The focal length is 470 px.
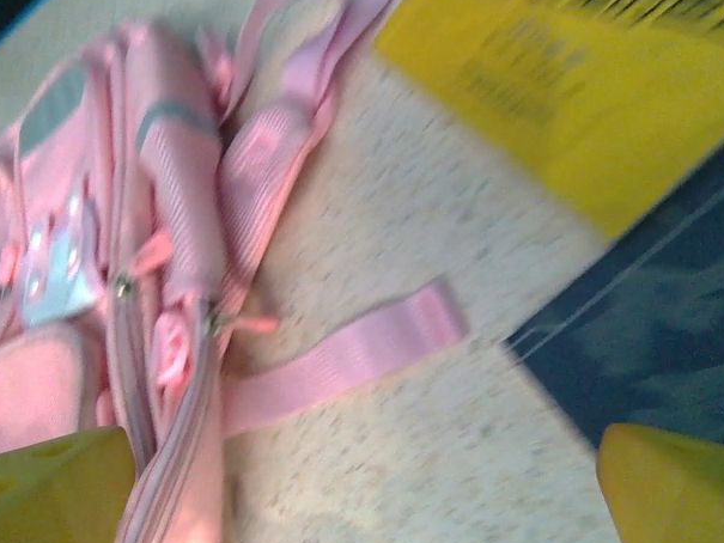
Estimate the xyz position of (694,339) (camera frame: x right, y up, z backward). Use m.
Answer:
(0.098, -0.020, -0.137)

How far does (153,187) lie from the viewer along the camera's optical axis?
249 mm

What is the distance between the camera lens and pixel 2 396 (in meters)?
0.290

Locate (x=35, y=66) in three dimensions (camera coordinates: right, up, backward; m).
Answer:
(-0.343, 0.216, -0.486)

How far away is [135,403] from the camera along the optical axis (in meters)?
0.224

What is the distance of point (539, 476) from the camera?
16.3cm

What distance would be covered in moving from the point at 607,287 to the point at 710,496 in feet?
0.318

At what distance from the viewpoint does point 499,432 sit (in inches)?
6.82

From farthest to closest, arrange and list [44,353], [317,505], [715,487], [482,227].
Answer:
[44,353] → [317,505] → [482,227] → [715,487]

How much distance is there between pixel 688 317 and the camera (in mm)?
138

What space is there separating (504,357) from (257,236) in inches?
5.14

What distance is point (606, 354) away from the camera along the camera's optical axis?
150 mm

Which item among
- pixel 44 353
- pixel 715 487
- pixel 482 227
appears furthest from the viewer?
pixel 44 353

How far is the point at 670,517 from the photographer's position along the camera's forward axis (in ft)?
0.240

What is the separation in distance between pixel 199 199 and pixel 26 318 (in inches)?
6.97

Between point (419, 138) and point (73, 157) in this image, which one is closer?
point (419, 138)

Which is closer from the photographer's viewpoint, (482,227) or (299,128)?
(482,227)

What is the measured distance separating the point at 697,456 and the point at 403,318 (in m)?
0.133

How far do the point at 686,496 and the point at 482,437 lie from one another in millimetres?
111

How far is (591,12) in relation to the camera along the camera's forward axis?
161 millimetres

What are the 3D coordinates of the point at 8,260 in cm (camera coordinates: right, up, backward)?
(-25.9, 0.8, -33.8)

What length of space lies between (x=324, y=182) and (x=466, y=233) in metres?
0.082

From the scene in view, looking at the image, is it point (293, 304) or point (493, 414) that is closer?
point (493, 414)
